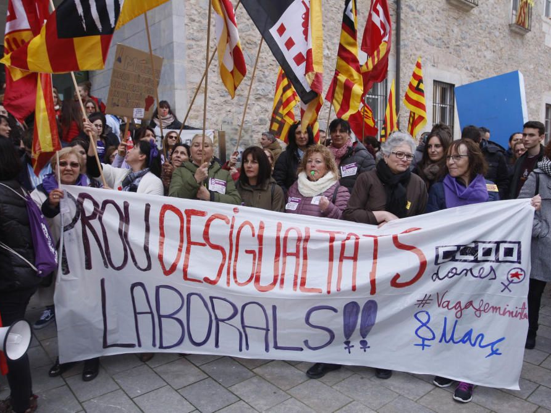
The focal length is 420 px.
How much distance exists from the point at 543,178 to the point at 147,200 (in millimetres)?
3201

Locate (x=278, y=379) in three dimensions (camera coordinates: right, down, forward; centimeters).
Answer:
(3, 124, 304)

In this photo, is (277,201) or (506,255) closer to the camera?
(506,255)

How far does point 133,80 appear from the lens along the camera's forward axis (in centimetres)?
467

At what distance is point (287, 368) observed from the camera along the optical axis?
3.18 meters

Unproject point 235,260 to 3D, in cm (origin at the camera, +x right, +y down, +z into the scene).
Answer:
(-30, 40, 317)

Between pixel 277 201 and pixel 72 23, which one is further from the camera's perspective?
pixel 277 201

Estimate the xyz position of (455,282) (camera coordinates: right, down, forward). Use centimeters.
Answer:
(125, 53, 291)

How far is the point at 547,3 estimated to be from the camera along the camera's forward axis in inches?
658

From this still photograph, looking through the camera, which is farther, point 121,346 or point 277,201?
point 277,201

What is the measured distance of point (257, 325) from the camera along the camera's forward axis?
309cm

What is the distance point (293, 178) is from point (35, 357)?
3017 mm

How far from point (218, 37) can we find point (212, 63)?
4.73 m

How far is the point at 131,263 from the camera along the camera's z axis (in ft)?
10.4

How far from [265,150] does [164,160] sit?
1.10m

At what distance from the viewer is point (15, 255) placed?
2625mm

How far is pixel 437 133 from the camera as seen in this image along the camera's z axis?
13.4 feet

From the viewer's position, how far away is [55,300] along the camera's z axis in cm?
309

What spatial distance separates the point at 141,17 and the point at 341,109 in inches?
211

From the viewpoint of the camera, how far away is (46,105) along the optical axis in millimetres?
3166

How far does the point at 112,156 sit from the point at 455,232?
178 inches
